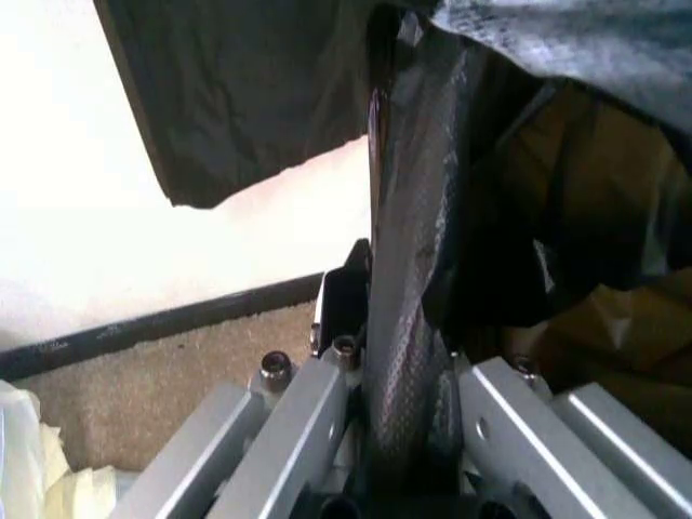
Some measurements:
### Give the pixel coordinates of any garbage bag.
(406, 325)

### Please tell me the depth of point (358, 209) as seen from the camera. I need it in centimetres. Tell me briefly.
The range from the camera to point (358, 209) is 46.7 cm.

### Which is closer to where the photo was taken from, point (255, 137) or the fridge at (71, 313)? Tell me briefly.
I don't see any fridge in this image.

